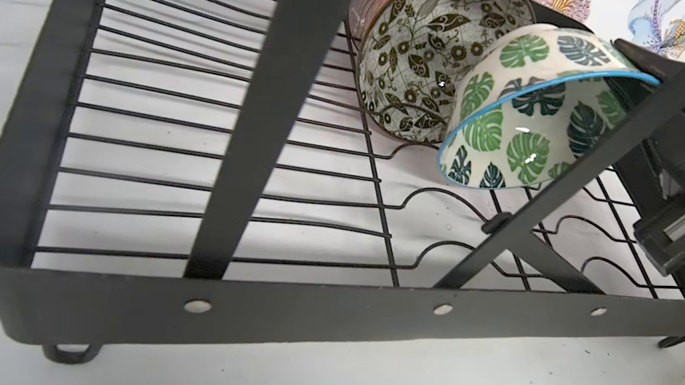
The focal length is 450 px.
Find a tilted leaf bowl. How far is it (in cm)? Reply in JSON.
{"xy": [516, 115], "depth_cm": 28.5}
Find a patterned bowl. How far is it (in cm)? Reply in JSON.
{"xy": [428, 66], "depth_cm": 33.3}
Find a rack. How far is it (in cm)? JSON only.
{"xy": [289, 306], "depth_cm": 16.9}
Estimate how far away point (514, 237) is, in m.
0.164
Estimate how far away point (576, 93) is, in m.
0.271
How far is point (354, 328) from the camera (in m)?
0.199
